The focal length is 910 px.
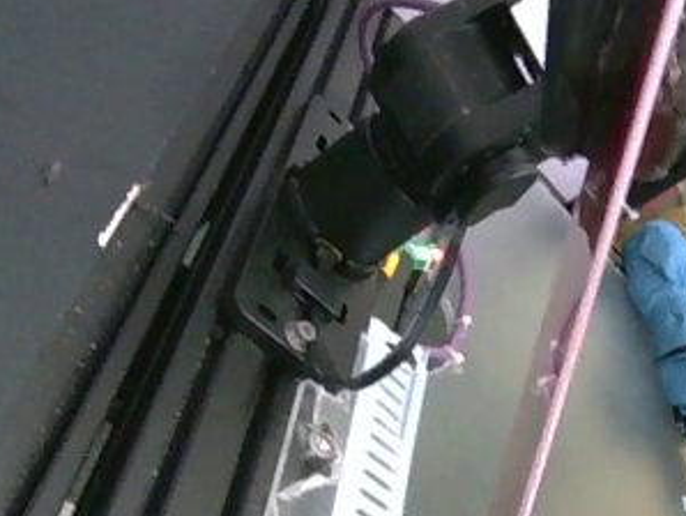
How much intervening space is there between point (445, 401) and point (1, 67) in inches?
10.40

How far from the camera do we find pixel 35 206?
0.361 metres

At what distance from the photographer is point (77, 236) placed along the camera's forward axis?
0.368 meters

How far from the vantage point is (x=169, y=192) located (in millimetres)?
426

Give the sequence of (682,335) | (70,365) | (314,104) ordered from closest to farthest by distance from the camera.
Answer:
(70,365) → (314,104) → (682,335)

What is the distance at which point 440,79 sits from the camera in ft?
1.287

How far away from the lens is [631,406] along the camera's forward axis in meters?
0.683

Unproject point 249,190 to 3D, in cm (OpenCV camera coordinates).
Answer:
(-4.4, -3.3, 46.3)

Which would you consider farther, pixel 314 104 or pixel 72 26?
pixel 314 104

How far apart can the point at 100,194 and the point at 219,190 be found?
0.077 meters

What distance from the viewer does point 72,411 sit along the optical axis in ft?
1.081

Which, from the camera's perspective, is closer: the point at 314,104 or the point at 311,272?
the point at 311,272

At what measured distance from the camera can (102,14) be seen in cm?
45.5

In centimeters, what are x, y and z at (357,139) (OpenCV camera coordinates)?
(0.8, -5.6, 44.1)

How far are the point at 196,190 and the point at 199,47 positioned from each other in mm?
99

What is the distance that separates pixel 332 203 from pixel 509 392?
183mm

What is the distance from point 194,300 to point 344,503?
107mm

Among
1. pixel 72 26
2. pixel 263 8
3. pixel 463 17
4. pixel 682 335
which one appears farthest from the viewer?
pixel 682 335

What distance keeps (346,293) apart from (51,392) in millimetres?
169

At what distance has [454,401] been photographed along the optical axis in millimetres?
495

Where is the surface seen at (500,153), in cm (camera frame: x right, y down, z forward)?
(6.9, -4.5, 38.9)

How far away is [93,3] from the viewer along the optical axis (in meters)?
0.455

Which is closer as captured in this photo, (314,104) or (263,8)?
(314,104)
